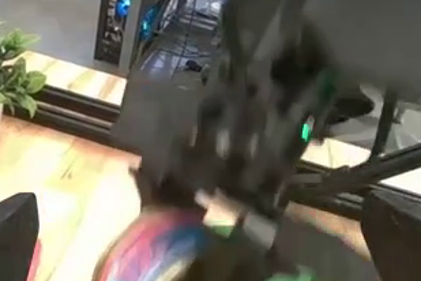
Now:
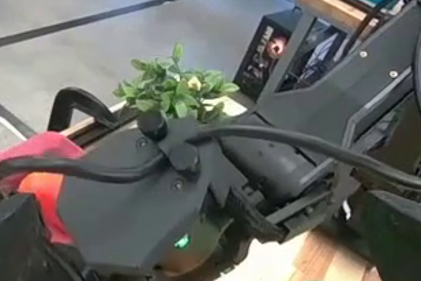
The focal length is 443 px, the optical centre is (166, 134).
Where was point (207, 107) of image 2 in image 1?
[8, 69]
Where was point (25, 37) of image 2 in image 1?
out of view
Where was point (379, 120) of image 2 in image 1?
moved
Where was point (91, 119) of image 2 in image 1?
out of view
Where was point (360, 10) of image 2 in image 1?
out of view
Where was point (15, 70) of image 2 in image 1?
out of view
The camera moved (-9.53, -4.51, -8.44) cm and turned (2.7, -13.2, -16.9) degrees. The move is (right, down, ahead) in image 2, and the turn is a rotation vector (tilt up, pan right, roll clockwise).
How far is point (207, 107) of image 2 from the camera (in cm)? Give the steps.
Same point in image 1: (8, 69)
Lens distortion: small
Without the rotation = (8, 69) rotated by (-2.7, 13.2, 16.9) degrees = (136, 66)
Parallax in x = 136 - 207 = -71 px
Pixels from centre = 136 - 166 = -30 px
Depth = (focal length * move right - pixels from centre * move ahead) / parallax = (443 * (-9.53) - (-30) * (-8.44)) / (-71) = (-4221.79 - 253.2) / (-71) = -4474.99 / (-71) = 63.0 cm
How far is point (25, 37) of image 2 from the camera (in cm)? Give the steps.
Same point in image 1: out of view, so can't triangulate
Estimated depth ≈ 252.8 cm
